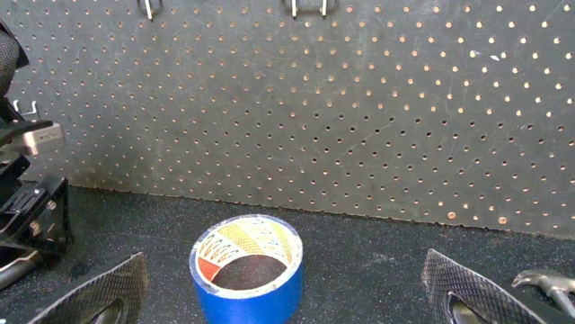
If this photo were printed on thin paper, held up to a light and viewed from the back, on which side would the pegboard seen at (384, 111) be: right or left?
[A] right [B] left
B
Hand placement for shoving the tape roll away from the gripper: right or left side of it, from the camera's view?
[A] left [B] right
B
